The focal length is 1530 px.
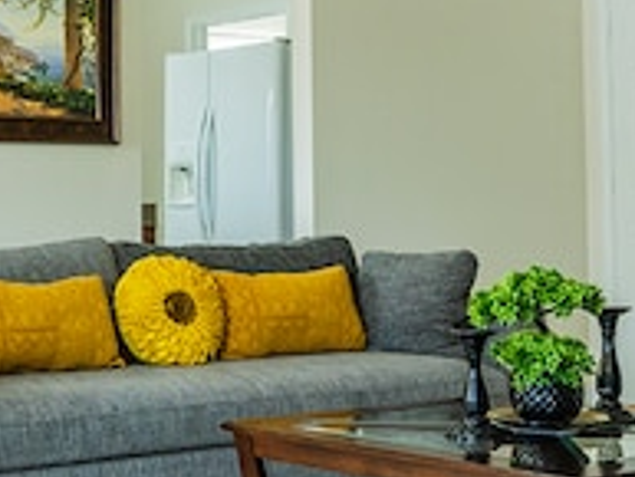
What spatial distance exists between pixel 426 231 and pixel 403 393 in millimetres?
2478

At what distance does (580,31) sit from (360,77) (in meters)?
1.43

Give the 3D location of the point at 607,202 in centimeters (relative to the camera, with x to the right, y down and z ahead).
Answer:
(133, -18, 749)

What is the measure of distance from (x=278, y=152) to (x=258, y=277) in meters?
2.56

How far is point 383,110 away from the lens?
6.71m

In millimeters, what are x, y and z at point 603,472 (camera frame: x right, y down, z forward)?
(490, 405, 2817)

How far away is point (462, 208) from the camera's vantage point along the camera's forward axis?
7020 mm

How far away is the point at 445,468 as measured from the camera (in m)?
2.88

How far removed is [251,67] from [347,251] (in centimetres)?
241

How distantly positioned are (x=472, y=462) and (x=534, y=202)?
14.9ft

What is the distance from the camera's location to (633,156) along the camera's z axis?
742cm

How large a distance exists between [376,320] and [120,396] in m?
1.37

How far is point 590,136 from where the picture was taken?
7530mm

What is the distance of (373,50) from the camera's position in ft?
21.9

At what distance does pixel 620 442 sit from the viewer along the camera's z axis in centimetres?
318

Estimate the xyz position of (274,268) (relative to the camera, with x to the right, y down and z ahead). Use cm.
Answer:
(-14, 9, 499)

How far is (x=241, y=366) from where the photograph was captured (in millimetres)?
4370

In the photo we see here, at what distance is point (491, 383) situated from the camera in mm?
4621
